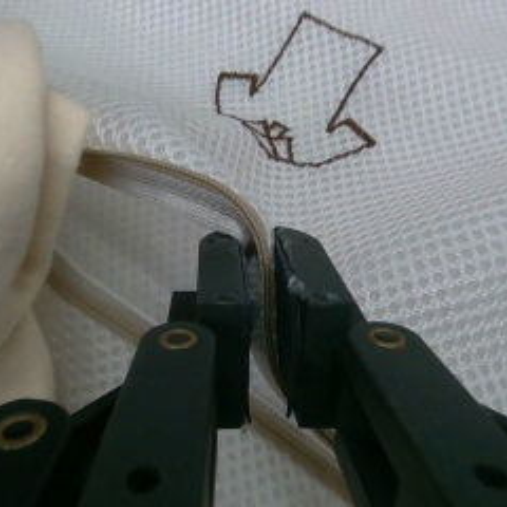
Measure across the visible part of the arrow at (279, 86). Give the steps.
Real size ≈ 5.0 cm
Opposite edges: (217, 81), (351, 93)
Size in the image = √((351 − 217)² + (93 − 81)²) = 135 px
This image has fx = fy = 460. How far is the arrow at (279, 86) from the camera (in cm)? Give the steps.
Depth = focal length × real size ÷ size in the image = 460 × 5.0 ÷ 135 = 17.0 cm
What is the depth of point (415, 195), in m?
0.143
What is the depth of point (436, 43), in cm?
17.0
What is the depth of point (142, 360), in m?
0.066
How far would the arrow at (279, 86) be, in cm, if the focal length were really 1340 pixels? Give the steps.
Depth = focal length × real size ÷ size in the image = 1340 × 5.0 ÷ 135 = 49.6 cm
